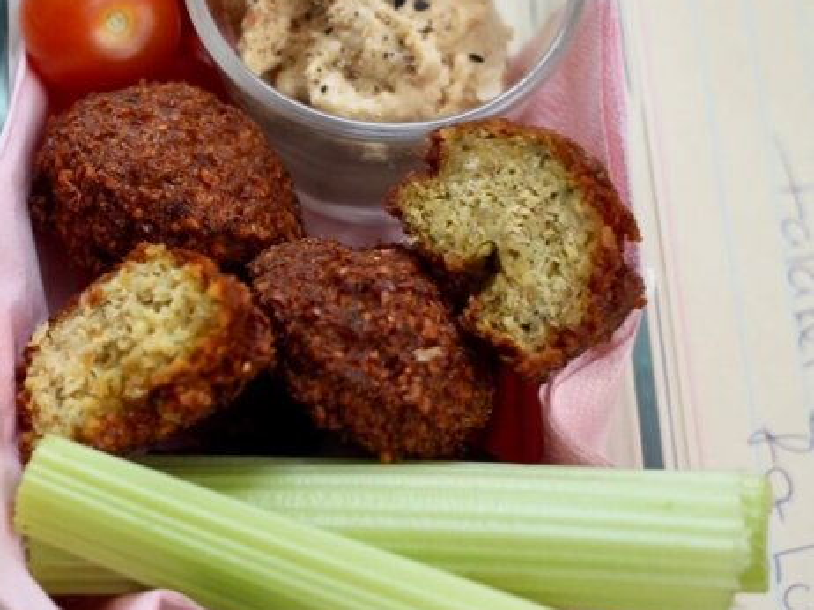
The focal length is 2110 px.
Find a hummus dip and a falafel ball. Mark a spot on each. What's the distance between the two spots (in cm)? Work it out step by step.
Hummus dip: pixel (370, 2), depth ≈ 35.6 cm
Falafel ball: pixel (161, 178), depth ≈ 33.4 cm
Difference across the image ≈ 4.5 cm
Depth difference = 35.6 − 33.4 = 2.2 cm
Straight-line distance = √(difference across the image² + depth difference²) = √(4.5² + 2.2²) = 5.0 cm
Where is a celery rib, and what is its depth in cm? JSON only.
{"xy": [510, 526], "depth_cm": 31.6}
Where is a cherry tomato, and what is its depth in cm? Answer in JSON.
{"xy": [99, 16], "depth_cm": 36.0}
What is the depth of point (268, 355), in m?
0.32
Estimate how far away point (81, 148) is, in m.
0.34
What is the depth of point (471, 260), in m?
0.33
